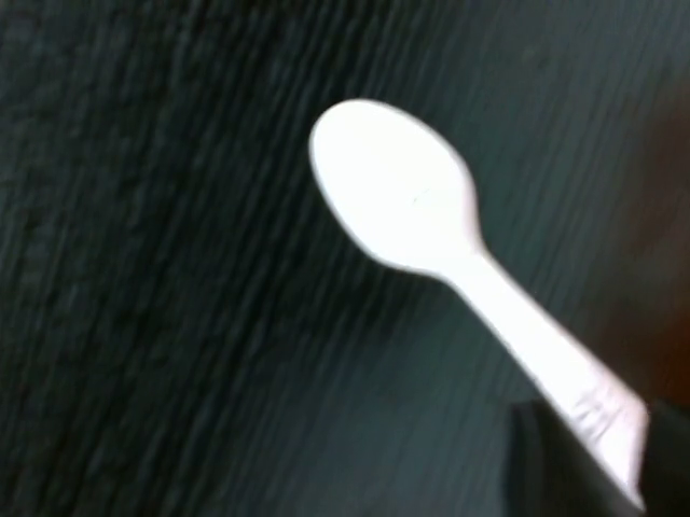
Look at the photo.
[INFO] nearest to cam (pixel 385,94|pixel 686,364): pixel 385,94
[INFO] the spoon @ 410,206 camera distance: 7.4 inches
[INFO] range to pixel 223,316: 7.3 inches
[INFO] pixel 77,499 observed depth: 7.3 inches
